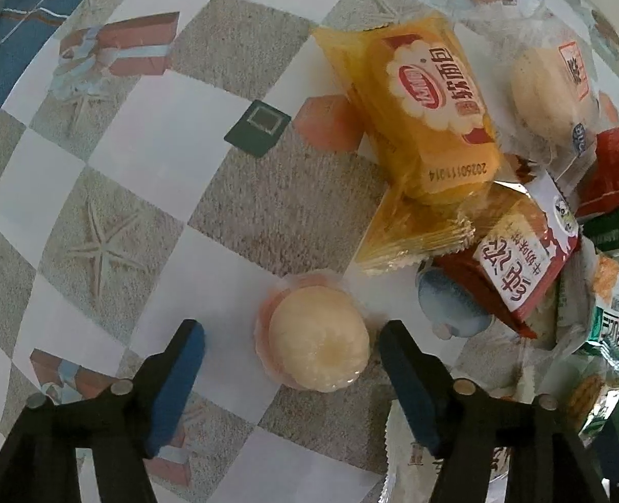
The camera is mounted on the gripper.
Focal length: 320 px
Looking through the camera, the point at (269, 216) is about 12 centimetres away.
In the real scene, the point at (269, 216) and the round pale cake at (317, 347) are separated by 5 centimetres, point to point.
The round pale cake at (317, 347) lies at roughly 11 centimetres from the camera.
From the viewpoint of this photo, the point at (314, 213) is 13 centimetres away.
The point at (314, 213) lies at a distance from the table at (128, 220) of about 8 centimetres.
